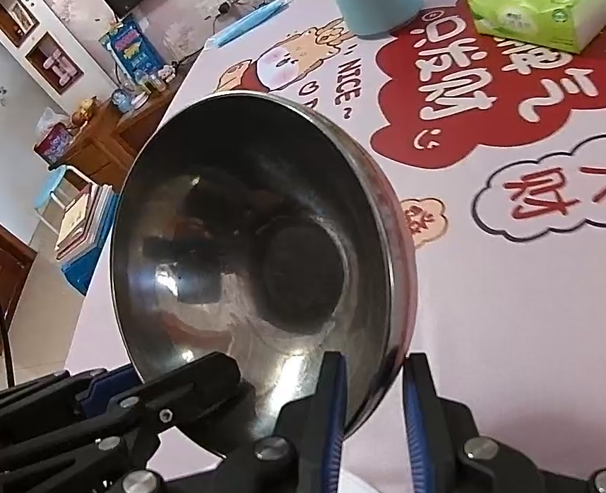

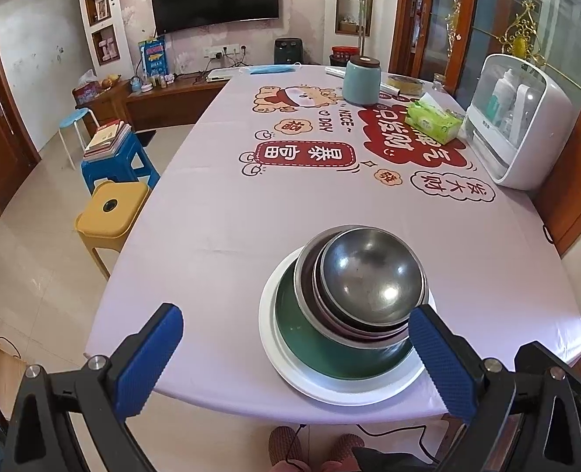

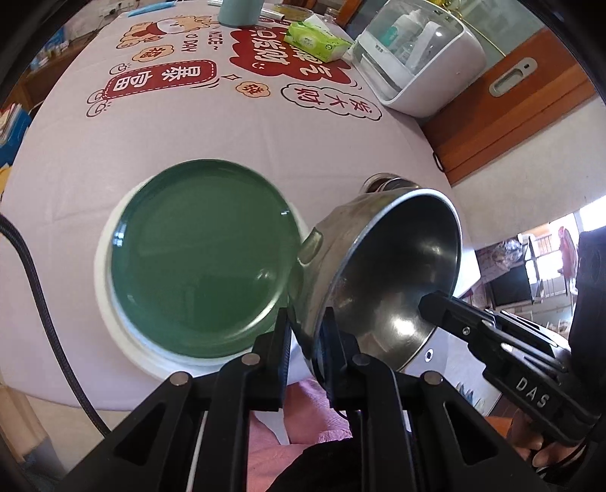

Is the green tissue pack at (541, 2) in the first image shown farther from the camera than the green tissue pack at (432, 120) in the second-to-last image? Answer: no
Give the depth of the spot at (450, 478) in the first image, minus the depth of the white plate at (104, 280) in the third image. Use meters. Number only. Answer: -0.090
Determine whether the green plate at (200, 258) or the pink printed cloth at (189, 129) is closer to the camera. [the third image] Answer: green plate
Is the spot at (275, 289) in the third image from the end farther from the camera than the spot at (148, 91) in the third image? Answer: no
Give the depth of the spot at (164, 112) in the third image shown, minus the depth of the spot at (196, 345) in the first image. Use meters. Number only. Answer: 0.068
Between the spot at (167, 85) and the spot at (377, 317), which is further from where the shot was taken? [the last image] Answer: spot at (167, 85)
